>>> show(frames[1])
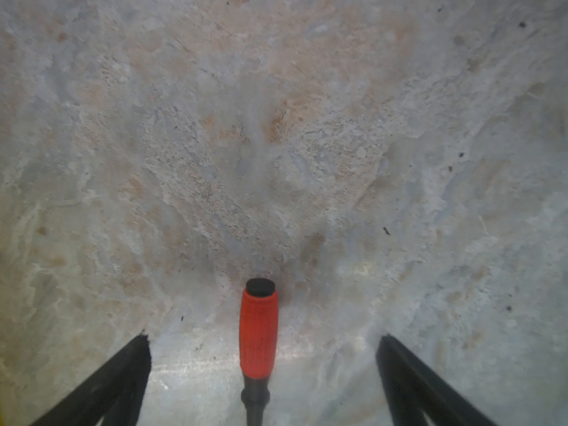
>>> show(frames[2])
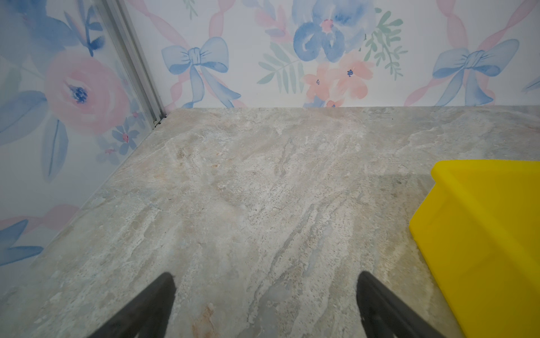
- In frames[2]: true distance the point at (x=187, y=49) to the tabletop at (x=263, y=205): 35.8 cm
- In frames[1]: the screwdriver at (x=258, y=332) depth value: 11.1 cm
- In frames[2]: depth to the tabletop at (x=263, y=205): 23.7 cm
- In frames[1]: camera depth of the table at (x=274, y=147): 12.4 cm
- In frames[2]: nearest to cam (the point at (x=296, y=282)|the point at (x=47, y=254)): the point at (x=296, y=282)
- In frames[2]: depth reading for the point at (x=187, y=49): 39.5 cm
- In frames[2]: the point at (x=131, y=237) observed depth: 21.3 cm
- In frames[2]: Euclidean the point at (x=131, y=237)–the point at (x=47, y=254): 8.5 cm
